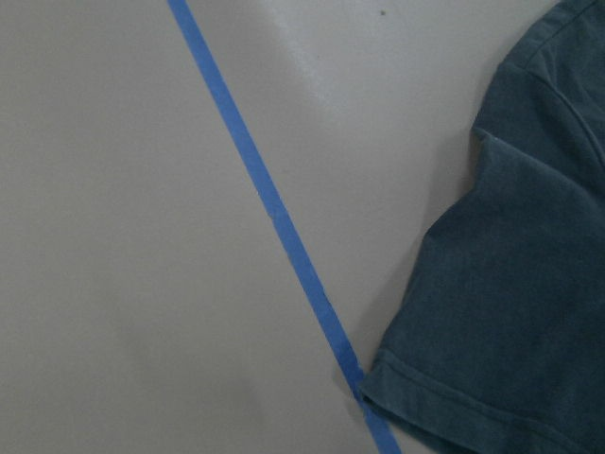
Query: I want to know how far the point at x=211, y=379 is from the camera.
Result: Relative to the camera, the point at x=211, y=379 sits at a depth of 0.209 metres.
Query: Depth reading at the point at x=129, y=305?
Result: Relative to the camera, the point at x=129, y=305 sits at a depth of 0.211 metres.
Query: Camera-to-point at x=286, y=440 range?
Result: The distance from the camera to the point at x=286, y=440 is 0.207 metres.
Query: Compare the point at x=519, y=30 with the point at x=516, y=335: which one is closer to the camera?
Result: The nearer to the camera, of the point at x=519, y=30 and the point at x=516, y=335, is the point at x=516, y=335.
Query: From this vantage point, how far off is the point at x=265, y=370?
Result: In this image, the depth of the point at x=265, y=370 is roughly 0.214 metres.
